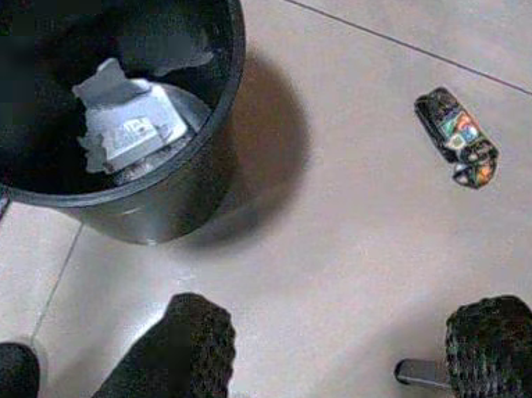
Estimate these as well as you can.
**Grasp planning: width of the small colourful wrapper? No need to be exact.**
5 centimeters

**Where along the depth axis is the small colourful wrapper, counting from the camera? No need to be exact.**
65 centimeters

